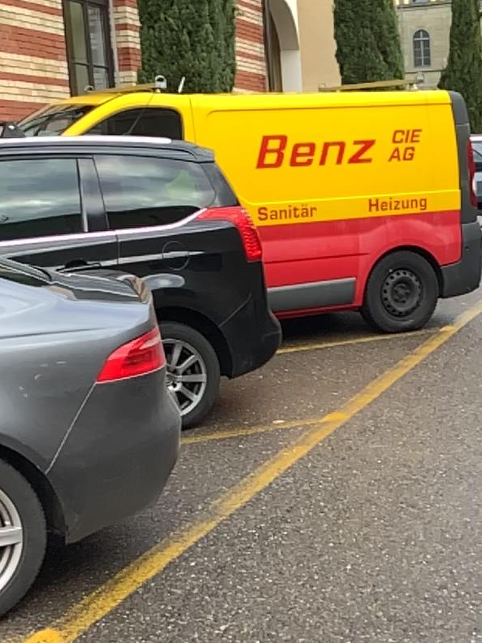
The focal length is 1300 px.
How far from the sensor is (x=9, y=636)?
4.16m

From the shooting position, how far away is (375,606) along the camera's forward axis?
13.9ft

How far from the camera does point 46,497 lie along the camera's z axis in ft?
14.6

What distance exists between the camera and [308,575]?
4.53 m

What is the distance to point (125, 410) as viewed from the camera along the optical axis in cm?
453

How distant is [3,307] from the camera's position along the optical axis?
15.8 ft
